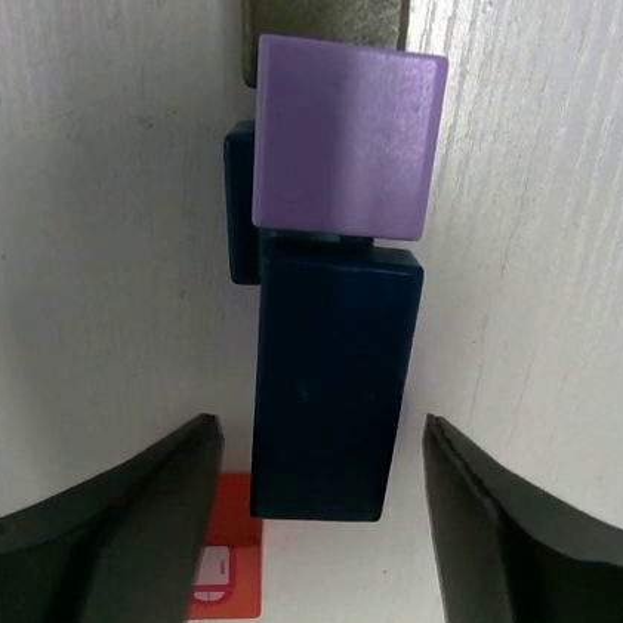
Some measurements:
<question>Should the purple block near (347,114) go down or up in the frame in order to reach the long dark blue block near (339,304)?</question>
<answer>Down.</answer>
<question>Is the purple block near (347,114) narrow enough to fit between gripper fingers that open to 4 cm?</question>
<answer>Yep.</answer>
